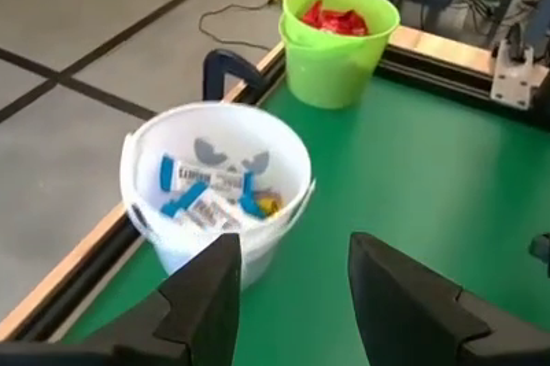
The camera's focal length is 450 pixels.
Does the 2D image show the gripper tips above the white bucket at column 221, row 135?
No.
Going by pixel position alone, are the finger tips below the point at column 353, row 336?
No.
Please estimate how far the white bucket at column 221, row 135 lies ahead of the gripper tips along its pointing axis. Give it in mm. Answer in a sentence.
Along the tool axis, the white bucket sits beyond the tool tip by 310 mm.
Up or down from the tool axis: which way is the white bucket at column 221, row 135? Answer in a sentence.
In the gripper's own frame, pointing straight at the white bucket at column 221, row 135 requires the gripper to move down.
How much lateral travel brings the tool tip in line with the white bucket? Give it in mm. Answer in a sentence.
The horizontal offset in the image from the tool tip to the white bucket is 47 mm left.
